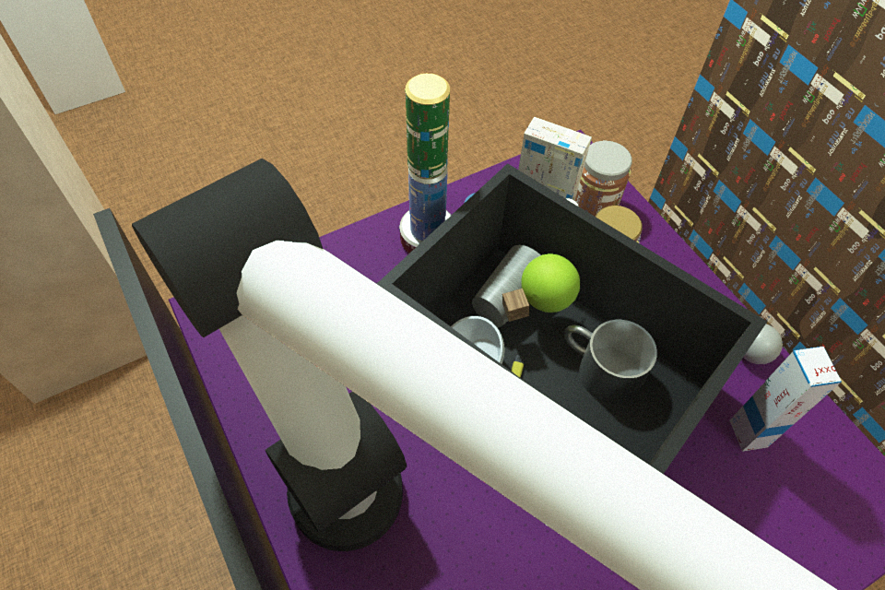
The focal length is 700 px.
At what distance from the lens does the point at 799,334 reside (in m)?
1.354

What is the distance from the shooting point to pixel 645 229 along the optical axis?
43.58 inches

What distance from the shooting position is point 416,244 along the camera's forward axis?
1.039m

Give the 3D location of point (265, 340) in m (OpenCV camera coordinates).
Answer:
(-0.149, 0.039, 0.593)

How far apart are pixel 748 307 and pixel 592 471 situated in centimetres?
109.6

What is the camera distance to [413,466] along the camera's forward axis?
0.890 metres

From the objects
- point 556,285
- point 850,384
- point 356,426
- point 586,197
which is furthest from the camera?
point 850,384

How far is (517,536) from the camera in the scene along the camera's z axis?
845 mm

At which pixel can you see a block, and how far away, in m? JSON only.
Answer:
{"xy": [515, 304], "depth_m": 0.913}

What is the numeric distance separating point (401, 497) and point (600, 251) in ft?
1.313

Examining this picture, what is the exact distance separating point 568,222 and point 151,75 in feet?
7.332

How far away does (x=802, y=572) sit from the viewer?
50.0 cm

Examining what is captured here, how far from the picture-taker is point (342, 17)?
111.52 inches

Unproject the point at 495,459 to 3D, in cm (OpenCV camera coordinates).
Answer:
(3.8, 11.9, 50.8)

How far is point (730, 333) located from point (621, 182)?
0.958 feet

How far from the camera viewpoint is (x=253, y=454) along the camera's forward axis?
894 mm

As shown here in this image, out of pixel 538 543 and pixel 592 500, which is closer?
pixel 592 500

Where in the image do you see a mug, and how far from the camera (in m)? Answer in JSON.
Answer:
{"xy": [616, 355], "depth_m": 0.975}

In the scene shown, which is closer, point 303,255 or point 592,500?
point 592,500
